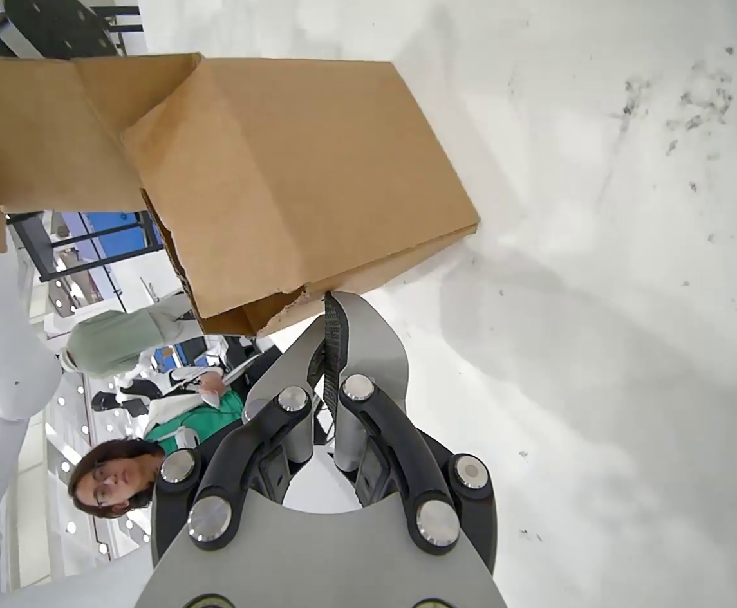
[INFO] Distance (the spot at pixel (265, 173), the carton located at (301, 190)): 0.012 m
[INFO] estimated depth of the carton located at (301, 190): 0.100 m
[INFO] the spot at pixel (555, 316) vs the spot at pixel (265, 173) farther: the spot at pixel (555, 316)
[INFO] how much farther the spot at pixel (448, 327) is than the spot at pixel (398, 378): 0.067 m
[INFO] est. distance the spot at pixel (555, 316) to the spot at pixel (448, 327): 0.053 m
